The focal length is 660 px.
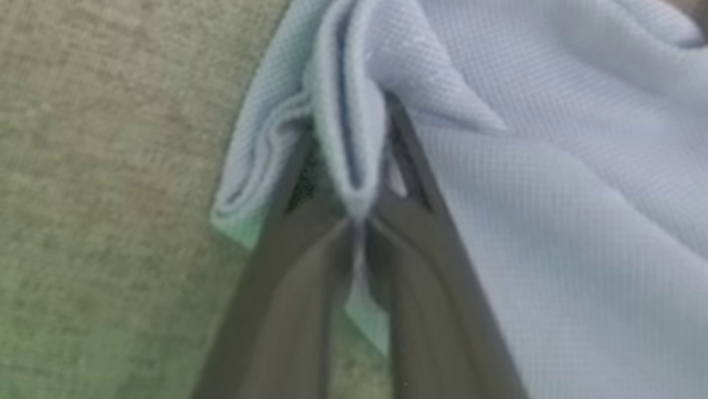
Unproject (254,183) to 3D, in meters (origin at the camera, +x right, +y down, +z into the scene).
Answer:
(-0.013, -0.002, 0.085)

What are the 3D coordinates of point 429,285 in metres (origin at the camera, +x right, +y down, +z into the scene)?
(0.008, 0.009, 0.073)

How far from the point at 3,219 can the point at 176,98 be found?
0.024m

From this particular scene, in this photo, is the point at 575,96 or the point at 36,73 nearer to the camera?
the point at 36,73

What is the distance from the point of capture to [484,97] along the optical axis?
102mm

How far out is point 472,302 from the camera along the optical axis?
0.071 m

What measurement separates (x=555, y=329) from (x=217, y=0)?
8.0cm

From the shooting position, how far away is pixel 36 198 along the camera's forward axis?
0.077 meters

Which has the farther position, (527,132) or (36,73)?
(527,132)

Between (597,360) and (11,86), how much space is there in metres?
0.105

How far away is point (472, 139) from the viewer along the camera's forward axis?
0.103 m

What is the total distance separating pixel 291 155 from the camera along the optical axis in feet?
0.286

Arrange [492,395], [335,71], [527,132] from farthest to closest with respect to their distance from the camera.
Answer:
[527,132] > [335,71] > [492,395]

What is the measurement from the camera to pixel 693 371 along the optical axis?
0.127 meters

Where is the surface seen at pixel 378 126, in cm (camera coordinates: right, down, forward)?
(0.3, -1.0, 8.9)

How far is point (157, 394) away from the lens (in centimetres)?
8.7

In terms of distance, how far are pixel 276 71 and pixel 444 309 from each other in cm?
3.7

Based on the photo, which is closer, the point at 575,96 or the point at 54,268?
the point at 54,268

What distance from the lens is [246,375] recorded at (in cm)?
6.3

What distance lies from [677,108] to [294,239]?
0.079 metres

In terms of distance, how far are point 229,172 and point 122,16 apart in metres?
0.024

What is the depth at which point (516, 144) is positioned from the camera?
0.347 feet

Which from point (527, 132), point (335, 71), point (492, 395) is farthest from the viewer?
point (527, 132)
